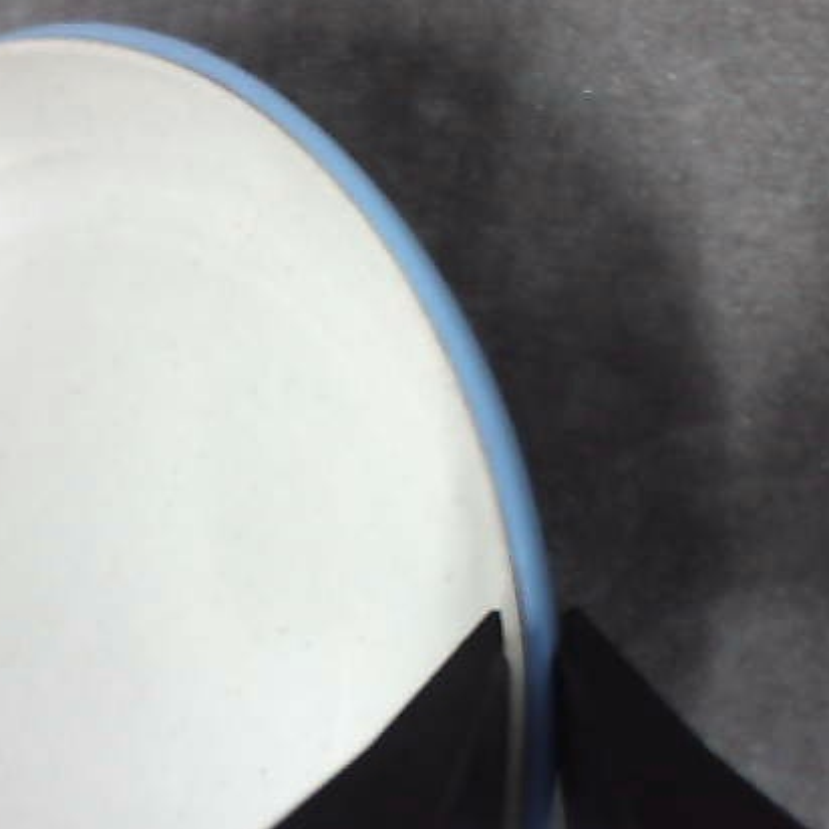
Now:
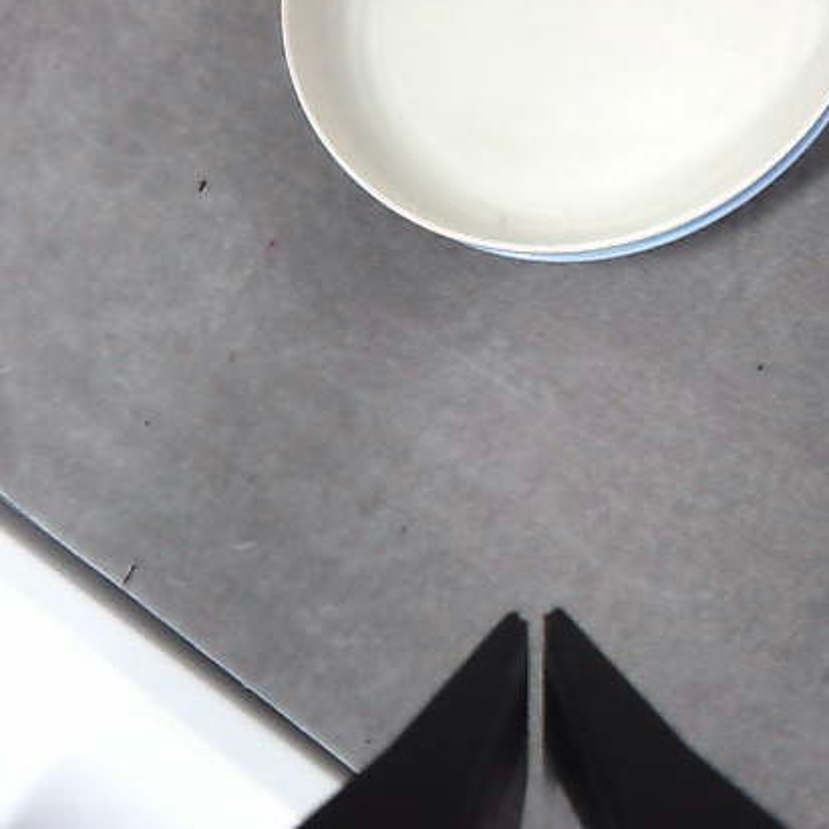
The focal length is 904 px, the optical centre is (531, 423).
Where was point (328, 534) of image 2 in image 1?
out of view
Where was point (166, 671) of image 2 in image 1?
out of view
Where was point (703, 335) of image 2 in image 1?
out of view
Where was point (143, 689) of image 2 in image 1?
out of view
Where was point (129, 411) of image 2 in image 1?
out of view
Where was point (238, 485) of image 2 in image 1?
out of view
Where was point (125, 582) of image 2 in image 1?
out of view
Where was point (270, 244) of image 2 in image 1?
out of view
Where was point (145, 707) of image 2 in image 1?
out of view
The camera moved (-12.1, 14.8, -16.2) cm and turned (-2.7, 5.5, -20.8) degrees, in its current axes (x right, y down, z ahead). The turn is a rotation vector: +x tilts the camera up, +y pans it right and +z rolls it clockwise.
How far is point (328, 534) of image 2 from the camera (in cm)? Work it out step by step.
In image 1: out of view, so can't triangulate
Estimated depth: about 33.8 cm
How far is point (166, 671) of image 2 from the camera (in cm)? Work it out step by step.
In image 1: out of view, so can't triangulate
Estimated depth: about 34.6 cm
